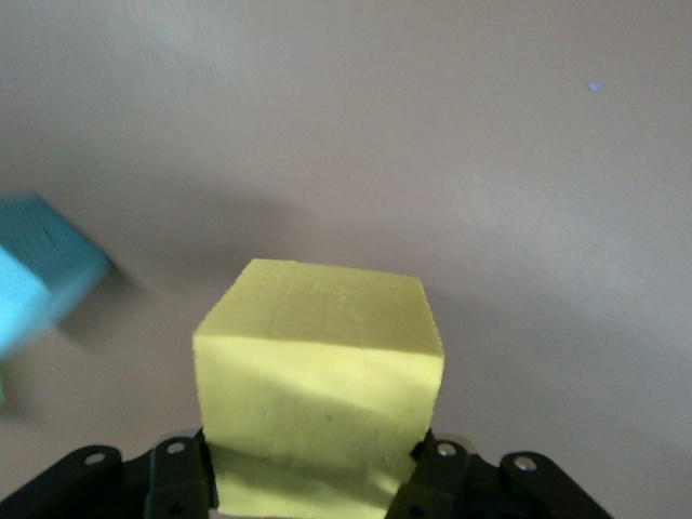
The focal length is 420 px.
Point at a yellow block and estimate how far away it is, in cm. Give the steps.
Location: (320, 357)
Edge pixels: (198, 385), (436, 395)
Apparent span = sqrt((436 - 198)**2 + (395 - 385)**2) = 238 px
Actual span ~ 6.1 cm
Depth = focal length * actual span / apparent span = 420 * 6.1 / 238 = 10.8 cm
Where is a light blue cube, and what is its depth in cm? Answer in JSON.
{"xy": [51, 265], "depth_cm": 21.9}
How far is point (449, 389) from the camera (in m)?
0.29
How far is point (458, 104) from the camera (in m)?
0.25
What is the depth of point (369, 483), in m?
0.12
